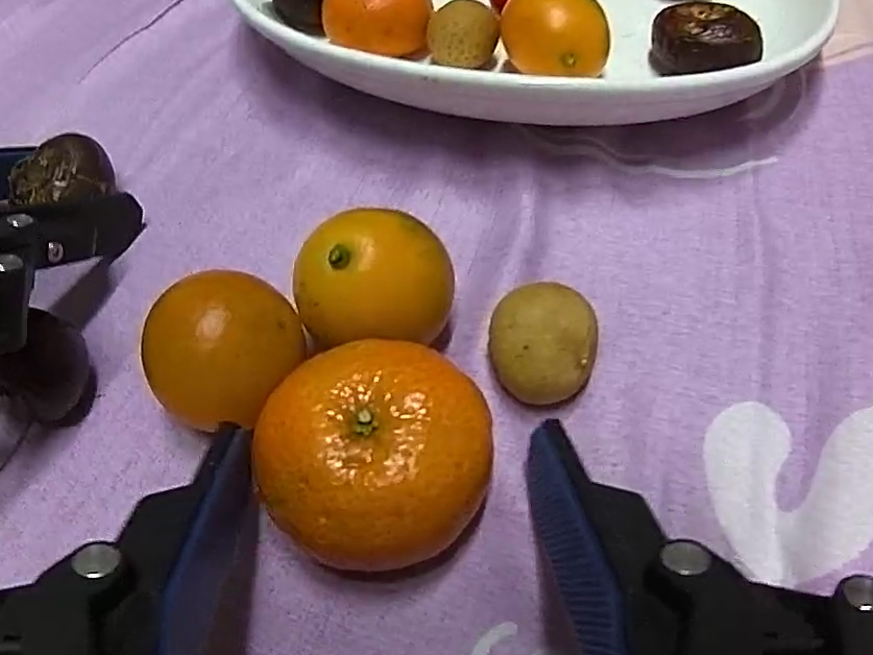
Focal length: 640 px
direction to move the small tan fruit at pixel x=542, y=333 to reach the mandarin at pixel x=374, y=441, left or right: left
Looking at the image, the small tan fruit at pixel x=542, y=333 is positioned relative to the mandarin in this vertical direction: up.
